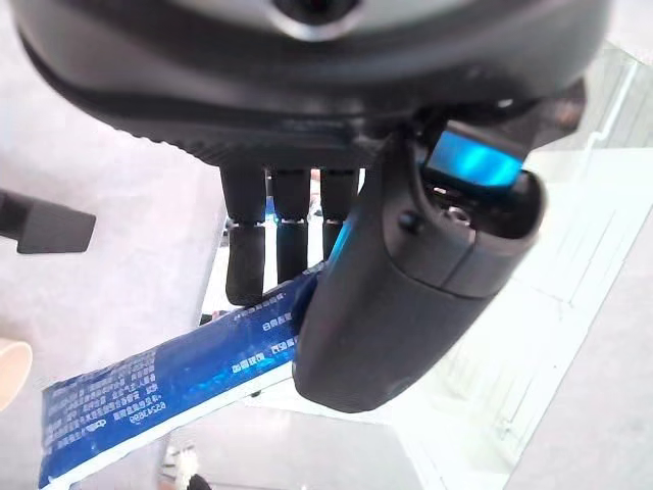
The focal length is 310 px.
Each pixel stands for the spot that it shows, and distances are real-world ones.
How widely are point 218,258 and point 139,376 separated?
298 millimetres

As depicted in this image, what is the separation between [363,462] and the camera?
523mm

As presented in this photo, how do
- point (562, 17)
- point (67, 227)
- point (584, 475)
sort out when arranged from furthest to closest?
point (584, 475) > point (67, 227) > point (562, 17)

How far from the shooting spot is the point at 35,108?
32.8cm

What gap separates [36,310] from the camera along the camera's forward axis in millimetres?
378

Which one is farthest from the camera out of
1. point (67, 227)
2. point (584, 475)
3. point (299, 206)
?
point (584, 475)

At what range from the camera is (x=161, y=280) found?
0.391 m

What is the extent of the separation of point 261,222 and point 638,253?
2.096ft

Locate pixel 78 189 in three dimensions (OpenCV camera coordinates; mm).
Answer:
(-284, -76, 354)

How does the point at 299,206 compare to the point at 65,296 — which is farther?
the point at 65,296

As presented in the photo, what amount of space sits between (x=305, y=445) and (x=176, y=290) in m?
0.315

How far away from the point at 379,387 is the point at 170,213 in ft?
1.205

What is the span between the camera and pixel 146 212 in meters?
0.371

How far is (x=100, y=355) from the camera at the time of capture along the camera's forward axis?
1.321 ft

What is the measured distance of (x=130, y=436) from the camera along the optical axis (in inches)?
3.86

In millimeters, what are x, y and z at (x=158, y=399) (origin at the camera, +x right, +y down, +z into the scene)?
(-56, 48, 103)

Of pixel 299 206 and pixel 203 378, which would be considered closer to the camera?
pixel 203 378

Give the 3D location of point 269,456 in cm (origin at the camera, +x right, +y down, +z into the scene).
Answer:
(-8.9, 31.2, 48.1)

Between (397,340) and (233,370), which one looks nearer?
(397,340)

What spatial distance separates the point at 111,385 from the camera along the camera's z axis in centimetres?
10.7

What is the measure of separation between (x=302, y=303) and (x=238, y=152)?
5.8cm

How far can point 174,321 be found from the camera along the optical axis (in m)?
0.406

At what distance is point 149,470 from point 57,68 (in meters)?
0.572
